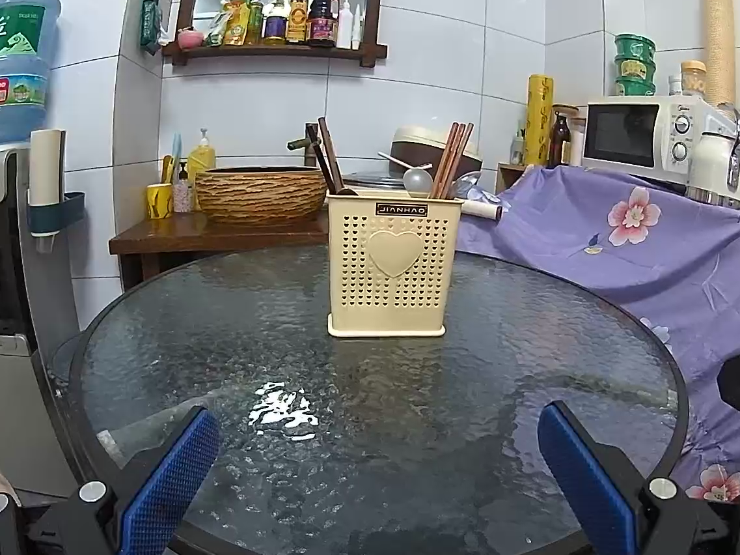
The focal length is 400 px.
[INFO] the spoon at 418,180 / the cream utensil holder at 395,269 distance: 121 mm.
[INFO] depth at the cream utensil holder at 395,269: 423 mm.
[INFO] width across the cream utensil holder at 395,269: 132 mm.
